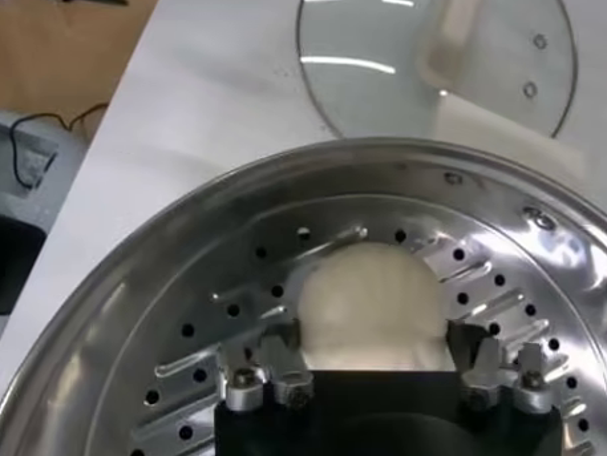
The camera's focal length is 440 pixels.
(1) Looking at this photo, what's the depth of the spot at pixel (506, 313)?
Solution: 23.4 centimetres
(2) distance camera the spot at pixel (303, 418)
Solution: 14.4 centimetres
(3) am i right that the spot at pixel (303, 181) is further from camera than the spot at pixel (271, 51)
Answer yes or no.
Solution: no
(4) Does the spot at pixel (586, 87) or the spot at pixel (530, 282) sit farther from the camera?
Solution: the spot at pixel (586, 87)
